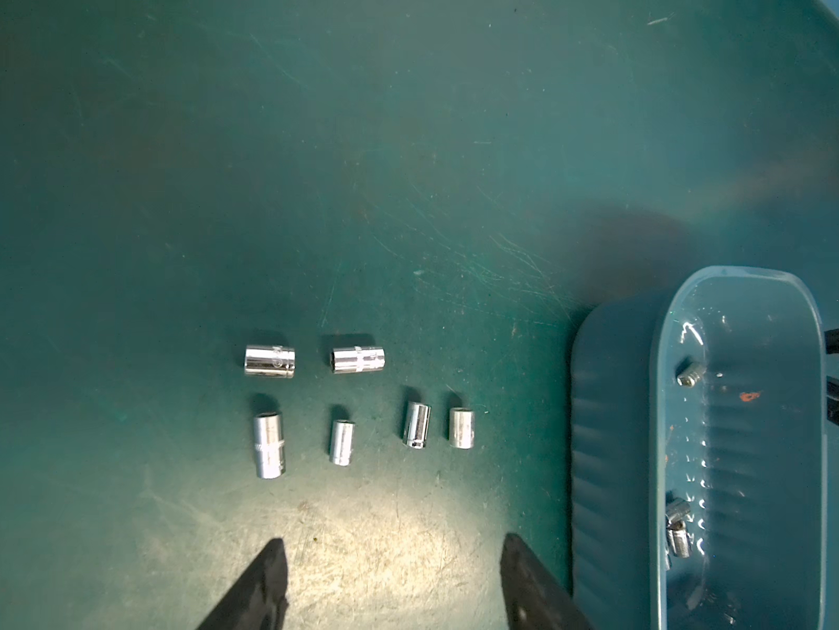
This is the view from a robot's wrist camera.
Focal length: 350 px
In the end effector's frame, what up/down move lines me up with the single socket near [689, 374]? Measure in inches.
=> Shift 2.3 inches down.
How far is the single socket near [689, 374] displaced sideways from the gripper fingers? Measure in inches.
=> Looks like 8.6 inches right.
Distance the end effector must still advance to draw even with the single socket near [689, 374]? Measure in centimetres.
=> Around 15.5 centimetres forward.
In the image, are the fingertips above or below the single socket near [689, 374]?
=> The fingertips appear below the single socket near [689, 374] in the image.
